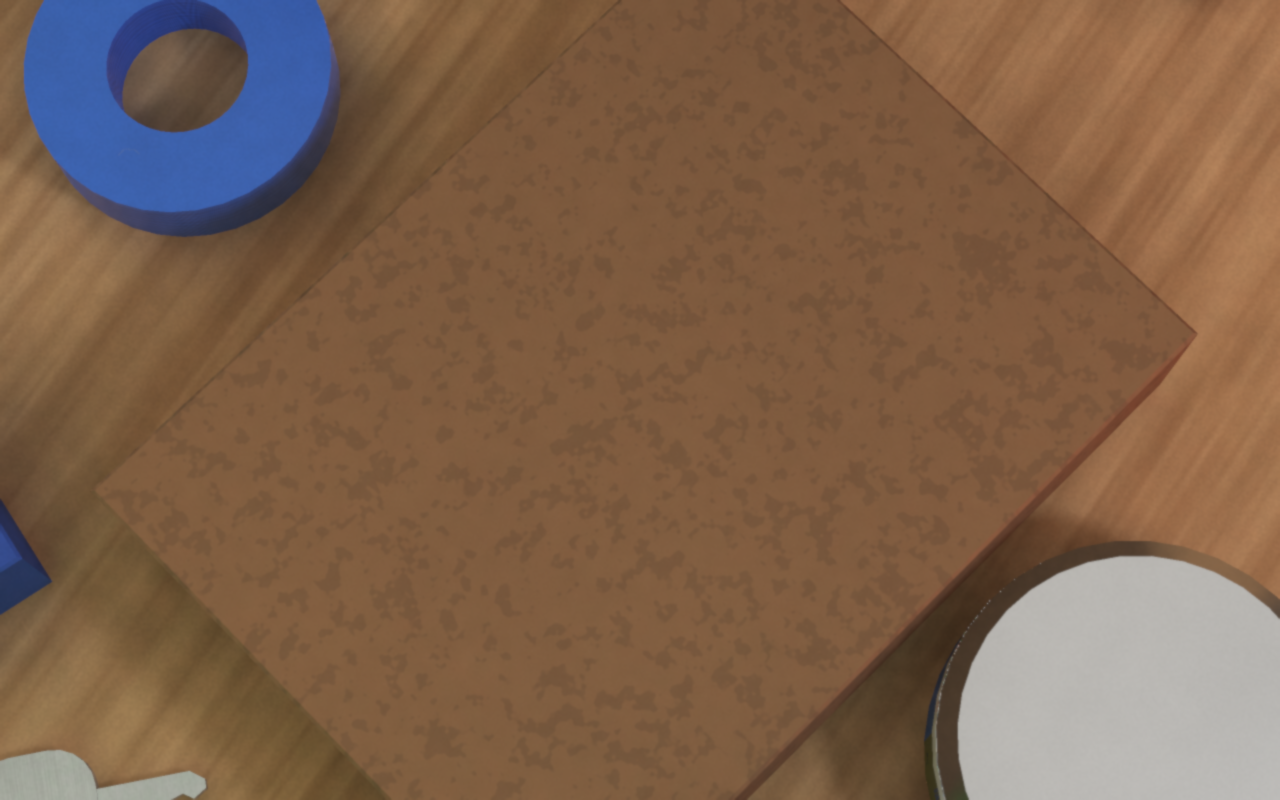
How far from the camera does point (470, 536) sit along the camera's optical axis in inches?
22.07

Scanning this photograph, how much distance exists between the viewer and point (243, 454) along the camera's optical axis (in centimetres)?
56.5

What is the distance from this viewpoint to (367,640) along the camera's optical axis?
556 mm

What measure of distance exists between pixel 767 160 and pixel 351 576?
0.406 ft

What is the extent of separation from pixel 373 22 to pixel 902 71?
0.13m

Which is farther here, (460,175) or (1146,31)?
(1146,31)

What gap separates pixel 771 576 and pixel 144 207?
0.542 feet

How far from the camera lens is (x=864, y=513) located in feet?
1.84

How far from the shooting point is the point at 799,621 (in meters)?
0.56

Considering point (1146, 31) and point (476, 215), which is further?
point (1146, 31)

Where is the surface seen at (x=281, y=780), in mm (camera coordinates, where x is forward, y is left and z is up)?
(596, 78, -83)

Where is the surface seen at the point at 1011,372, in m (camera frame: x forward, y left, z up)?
(0.568, -0.077, 0.006)

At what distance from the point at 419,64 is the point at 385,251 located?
0.249ft

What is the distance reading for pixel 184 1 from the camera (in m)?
0.62

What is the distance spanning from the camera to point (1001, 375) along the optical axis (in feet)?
1.86

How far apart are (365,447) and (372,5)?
0.12 m

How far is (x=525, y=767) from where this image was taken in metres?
0.55

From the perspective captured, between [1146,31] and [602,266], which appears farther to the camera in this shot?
[1146,31]

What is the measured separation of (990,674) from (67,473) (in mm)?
210

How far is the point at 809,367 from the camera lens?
56.8 centimetres

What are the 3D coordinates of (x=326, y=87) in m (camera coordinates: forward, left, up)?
(0.613, 0.070, 0.070)
